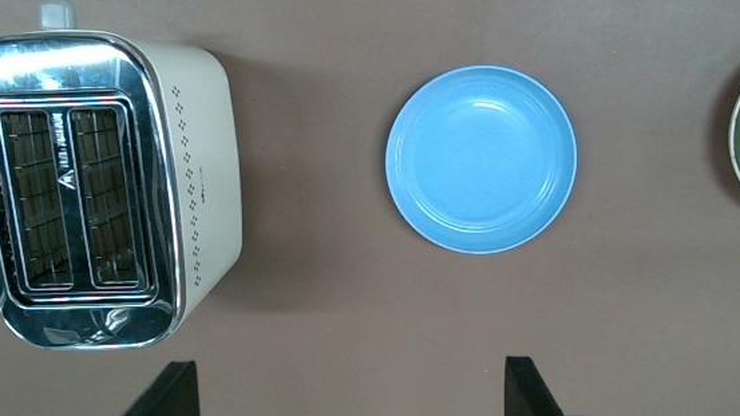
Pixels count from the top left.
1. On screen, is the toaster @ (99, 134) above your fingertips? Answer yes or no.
yes
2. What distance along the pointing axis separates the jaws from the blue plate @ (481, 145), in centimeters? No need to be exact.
approx. 39 cm
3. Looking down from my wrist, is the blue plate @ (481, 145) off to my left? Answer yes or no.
no
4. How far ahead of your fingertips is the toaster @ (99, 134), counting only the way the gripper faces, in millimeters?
approx. 239 mm
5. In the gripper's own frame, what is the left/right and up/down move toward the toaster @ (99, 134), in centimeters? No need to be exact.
left 21 cm / up 7 cm
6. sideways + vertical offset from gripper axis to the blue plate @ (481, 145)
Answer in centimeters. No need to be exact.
right 11 cm / up 6 cm
